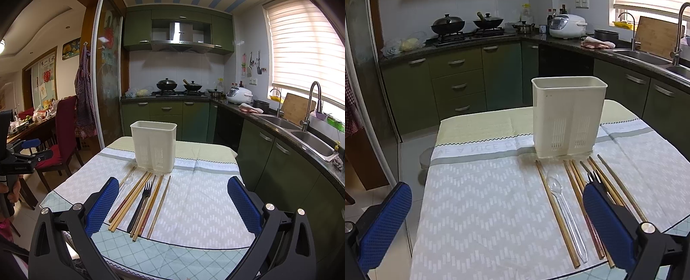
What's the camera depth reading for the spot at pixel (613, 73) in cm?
Roughly 104.7 cm
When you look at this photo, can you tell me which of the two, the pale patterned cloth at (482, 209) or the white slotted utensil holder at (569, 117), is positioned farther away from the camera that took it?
The white slotted utensil holder
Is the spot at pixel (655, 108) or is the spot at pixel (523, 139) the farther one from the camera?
The spot at pixel (655, 108)
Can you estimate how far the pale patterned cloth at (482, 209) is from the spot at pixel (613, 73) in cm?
Roughly 105.8 cm
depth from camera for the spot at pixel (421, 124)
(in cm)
Roughly 175.0 cm
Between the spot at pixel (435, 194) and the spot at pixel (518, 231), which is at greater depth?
The spot at pixel (435, 194)
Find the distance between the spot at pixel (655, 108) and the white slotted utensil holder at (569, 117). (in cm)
Roughly 77.3 cm
